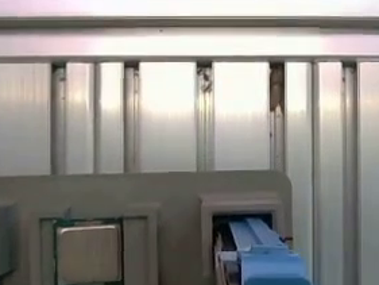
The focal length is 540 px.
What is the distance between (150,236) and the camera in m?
0.276

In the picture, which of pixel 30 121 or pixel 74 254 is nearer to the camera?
pixel 74 254

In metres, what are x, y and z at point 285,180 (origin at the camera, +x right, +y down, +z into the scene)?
(0.051, 0.020, 0.284)

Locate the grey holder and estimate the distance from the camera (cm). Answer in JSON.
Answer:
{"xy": [195, 198], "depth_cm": 28.3}

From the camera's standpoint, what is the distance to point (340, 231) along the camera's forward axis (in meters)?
0.288

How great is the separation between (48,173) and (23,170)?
0.014 meters

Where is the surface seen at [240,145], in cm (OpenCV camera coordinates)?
(2.8, 0.1, 29.3)

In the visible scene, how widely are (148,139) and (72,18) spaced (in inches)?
3.10

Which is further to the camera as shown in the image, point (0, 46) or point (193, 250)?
point (0, 46)

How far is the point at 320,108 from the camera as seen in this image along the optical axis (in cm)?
29.1

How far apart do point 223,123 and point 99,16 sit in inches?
3.51

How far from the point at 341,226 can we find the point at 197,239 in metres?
0.080

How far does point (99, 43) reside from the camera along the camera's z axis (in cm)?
30.0

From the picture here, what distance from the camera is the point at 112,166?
0.296m

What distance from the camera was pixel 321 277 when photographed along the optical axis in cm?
28.7

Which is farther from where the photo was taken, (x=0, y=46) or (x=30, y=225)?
(x=0, y=46)

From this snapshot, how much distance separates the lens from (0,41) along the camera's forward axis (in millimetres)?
302

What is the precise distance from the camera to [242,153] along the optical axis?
293 mm
